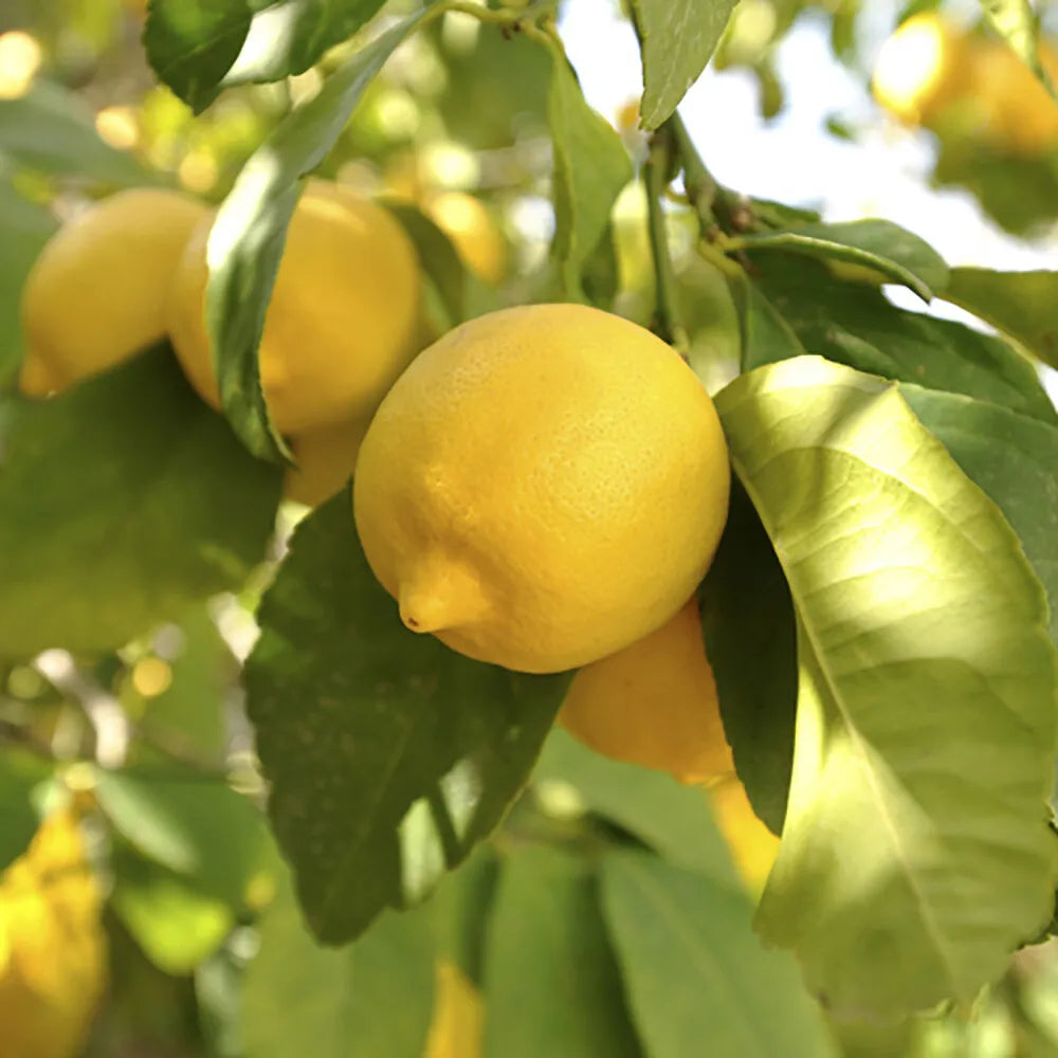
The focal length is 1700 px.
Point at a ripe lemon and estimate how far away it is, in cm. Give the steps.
Position in the image: (544, 486)
Endpoints: (382, 584), (703, 390)
Span in pixels = √((703 − 382)² + (584 − 390)²) = 375 px
Actual span ≈ 6.1 cm
Depth = focal length × actual span ÷ span in pixels = 1700 × 6.1 ÷ 375 = 27.7 cm
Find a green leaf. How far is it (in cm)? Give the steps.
Position in the image: (376, 732)
Endpoints: (322, 507), (417, 897)
Span in pixels = √((417 − 322)² + (897 − 507)²) = 401 px
Actual span ≈ 7.9 cm
Depth = focal length × actual span ÷ span in pixels = 1700 × 7.9 ÷ 401 = 33.5 cm
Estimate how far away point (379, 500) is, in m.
0.281
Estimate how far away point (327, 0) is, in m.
0.302
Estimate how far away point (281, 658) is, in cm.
33.6
